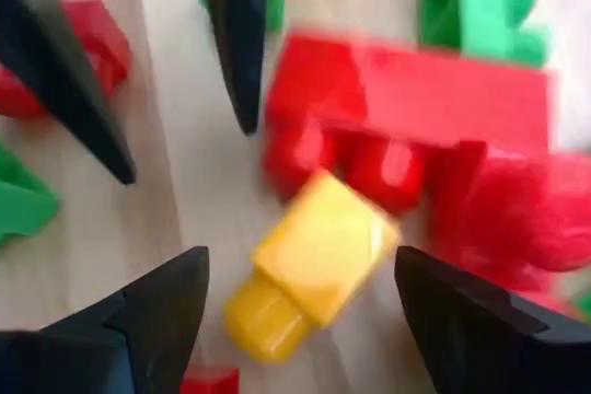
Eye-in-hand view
Suppose the yellow block seen at (316, 257) and the long green block seen at (472, 26) swapped positions. From the camera's view, which side of the long green block seen at (472, 26) would the yellow block seen at (316, 257) sit on, left or right?
Answer: Right
After a horizontal flip of the image, would the red block seen at (207, 379) sit on the right side of the yellow block seen at (316, 257)?
Answer: Yes
Taking the top-left corner as the origin, which would have the maximum y pixel coordinate, the long green block seen at (472, 26) or the red block seen at (207, 379)?
Answer: The red block
Turn this photo 90° to the right: does the long green block seen at (472, 26) end up below or above the red block seen at (207, 379)?
Answer: Below
